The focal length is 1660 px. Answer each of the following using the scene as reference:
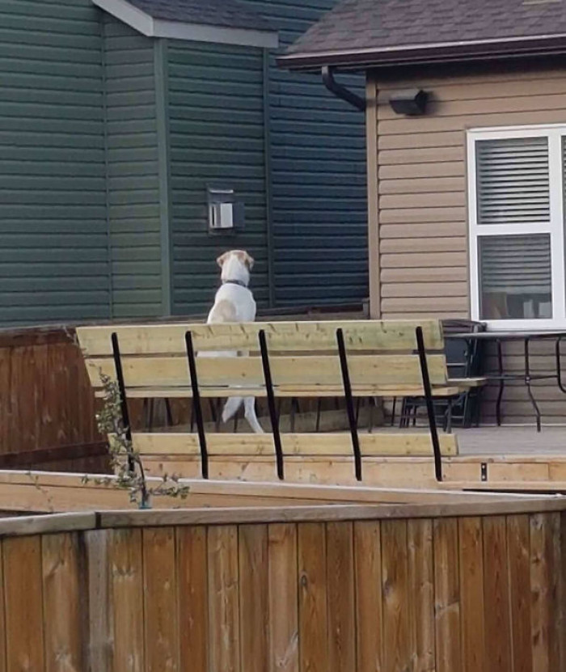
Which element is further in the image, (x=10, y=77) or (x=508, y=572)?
(x=10, y=77)

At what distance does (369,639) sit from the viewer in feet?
20.8

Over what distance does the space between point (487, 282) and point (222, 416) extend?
2.47 meters

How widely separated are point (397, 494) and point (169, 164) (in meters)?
8.69

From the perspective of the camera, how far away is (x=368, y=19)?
13625 mm

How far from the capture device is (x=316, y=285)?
17.9 meters

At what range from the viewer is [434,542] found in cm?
654

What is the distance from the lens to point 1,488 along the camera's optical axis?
9703 mm

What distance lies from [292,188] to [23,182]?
10.6 ft

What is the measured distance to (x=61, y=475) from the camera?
31.3 feet

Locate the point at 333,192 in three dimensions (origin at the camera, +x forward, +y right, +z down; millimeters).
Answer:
(18156, 554, -1577)

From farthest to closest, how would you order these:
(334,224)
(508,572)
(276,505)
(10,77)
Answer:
(334,224)
(10,77)
(276,505)
(508,572)

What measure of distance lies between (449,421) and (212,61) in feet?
23.1

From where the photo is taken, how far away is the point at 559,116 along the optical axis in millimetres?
12453

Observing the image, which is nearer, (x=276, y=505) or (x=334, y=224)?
(x=276, y=505)

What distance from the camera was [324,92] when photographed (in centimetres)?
1820

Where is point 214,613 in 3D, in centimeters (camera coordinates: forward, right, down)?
(601, -25, 101)

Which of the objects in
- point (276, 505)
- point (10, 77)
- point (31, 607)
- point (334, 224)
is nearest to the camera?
point (31, 607)

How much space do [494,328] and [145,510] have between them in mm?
7140

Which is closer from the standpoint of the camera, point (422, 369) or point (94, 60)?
point (422, 369)

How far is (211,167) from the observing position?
53.7 feet

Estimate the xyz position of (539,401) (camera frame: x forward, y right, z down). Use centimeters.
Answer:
(1264, 196, 50)

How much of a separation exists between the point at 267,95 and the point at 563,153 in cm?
524
